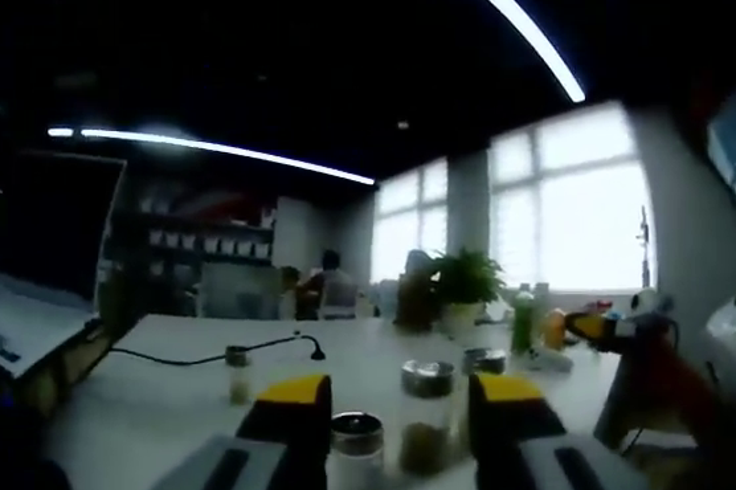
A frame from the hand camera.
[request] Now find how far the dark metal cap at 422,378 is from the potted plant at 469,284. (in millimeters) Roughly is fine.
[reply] 923 mm
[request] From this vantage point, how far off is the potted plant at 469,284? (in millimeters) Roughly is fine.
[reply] 1123 mm
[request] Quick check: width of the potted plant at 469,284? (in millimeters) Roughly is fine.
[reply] 285 mm
